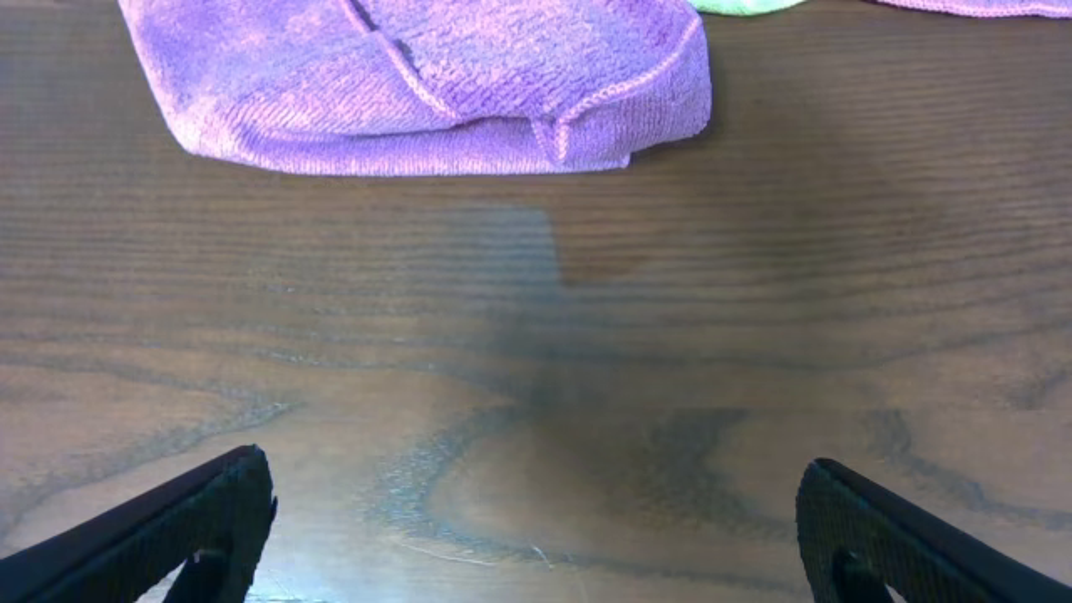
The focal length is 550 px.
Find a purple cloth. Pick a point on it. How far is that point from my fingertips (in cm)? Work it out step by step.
Where the fingertips would meet: at (530, 498), depth ≈ 9.5 cm
Purple cloth: at (421, 76), depth ≈ 19.2 cm
Forward = object depth - fingertip depth = 19.2 - 9.5 = 9.7 cm
Right of the fingertips ≈ -3.9 cm
Down from the fingertips ≈ -11.4 cm
Distance = sqrt(forward^2 + right^2 + down^2) = sqrt(9.7^2 + (-3.9)^2 + (-11.4)^2) = 15.5 cm
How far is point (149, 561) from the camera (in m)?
0.067
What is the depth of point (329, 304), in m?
0.204
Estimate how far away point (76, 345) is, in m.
0.200
